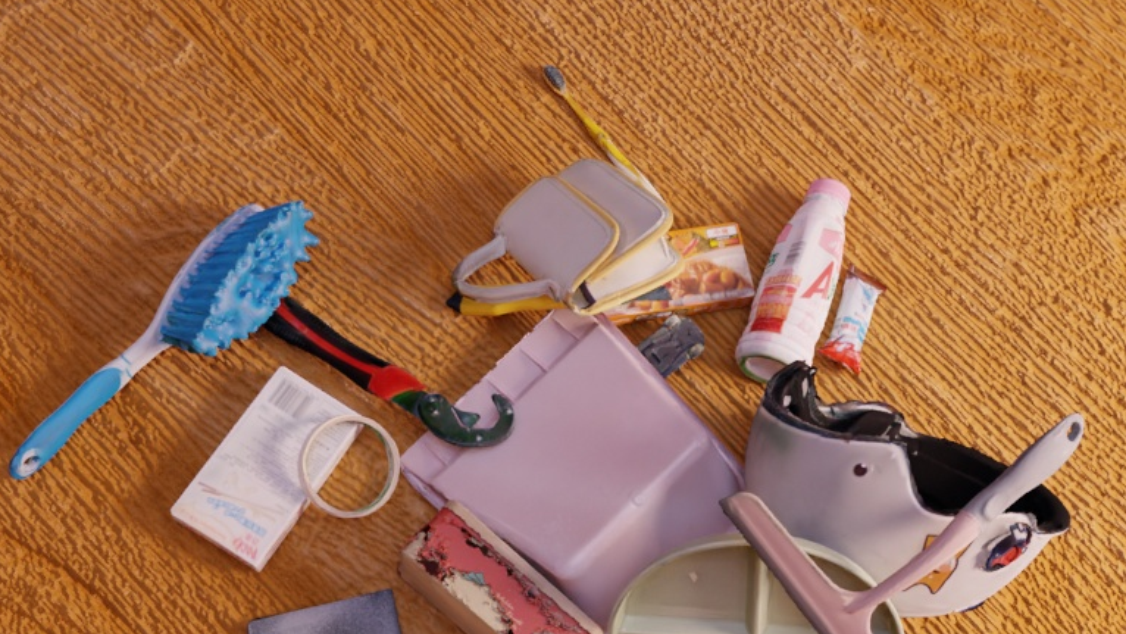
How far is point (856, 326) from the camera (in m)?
1.223
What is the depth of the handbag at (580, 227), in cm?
115.4
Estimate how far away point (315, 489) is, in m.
1.114
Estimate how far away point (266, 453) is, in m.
1.111
